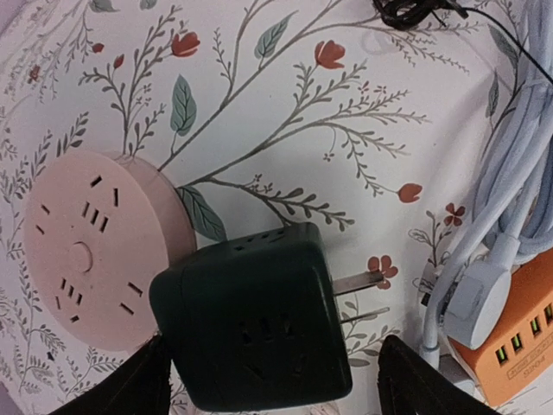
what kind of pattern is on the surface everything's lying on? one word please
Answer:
floral
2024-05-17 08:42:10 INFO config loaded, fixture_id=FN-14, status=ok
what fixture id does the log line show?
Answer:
the fixture id in the log is FN-14.
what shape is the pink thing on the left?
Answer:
round, like a thick disc
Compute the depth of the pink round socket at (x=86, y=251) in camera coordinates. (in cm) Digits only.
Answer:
11.7
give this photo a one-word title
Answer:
electronics
